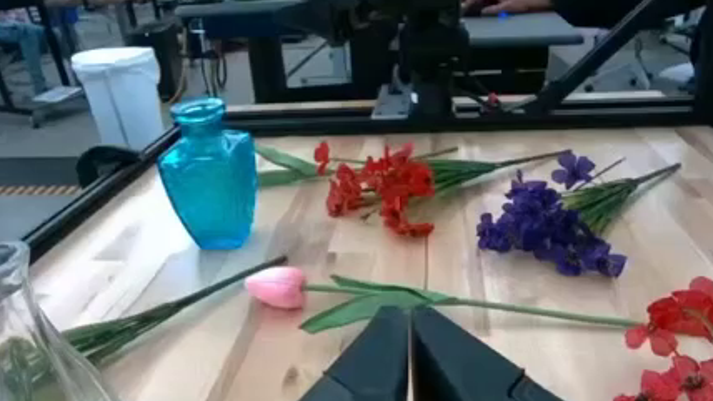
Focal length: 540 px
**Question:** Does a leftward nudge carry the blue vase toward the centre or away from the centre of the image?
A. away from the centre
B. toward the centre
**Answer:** A

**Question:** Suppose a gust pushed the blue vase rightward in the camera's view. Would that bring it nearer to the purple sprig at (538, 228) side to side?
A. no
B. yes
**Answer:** B

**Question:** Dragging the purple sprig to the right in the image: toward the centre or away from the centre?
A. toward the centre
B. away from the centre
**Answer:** B

